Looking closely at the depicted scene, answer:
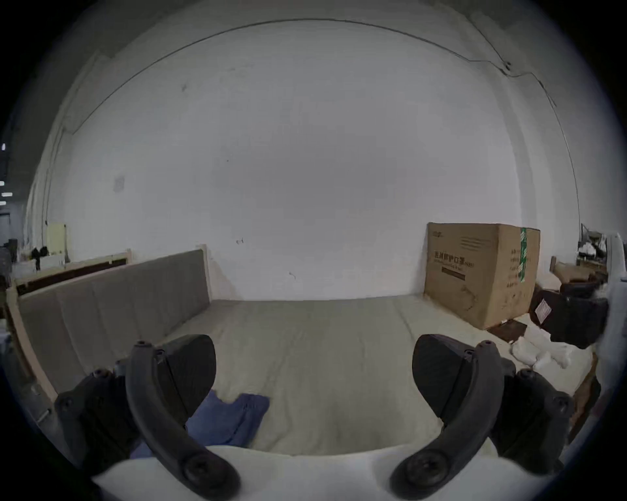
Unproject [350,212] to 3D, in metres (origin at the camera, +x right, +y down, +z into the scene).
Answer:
(0.228, -0.238, 1.112)

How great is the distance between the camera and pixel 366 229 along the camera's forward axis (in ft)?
3.693

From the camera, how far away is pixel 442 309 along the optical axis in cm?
86.3

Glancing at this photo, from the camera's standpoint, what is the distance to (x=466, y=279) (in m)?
0.748

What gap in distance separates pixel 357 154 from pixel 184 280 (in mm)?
1271

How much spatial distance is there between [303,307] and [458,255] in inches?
36.68

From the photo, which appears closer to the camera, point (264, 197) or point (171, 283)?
point (171, 283)

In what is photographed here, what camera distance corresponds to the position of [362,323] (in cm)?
83.2

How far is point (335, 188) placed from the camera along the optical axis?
3.577 ft

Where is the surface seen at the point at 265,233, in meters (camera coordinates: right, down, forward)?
(-0.295, -0.110, 1.120)

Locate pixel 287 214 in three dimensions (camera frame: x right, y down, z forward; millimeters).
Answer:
(-157, -227, 1107)

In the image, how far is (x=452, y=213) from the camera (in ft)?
3.640

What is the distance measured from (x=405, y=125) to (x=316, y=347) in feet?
4.799

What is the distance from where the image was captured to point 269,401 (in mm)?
390

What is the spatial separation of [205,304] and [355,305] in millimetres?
941

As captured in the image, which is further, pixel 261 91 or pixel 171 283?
pixel 261 91

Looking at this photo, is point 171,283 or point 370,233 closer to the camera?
point 171,283

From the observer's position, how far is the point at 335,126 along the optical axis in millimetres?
1028

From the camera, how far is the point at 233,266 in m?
1.140

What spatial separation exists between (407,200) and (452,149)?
0.635 m

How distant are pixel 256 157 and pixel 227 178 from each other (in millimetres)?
232
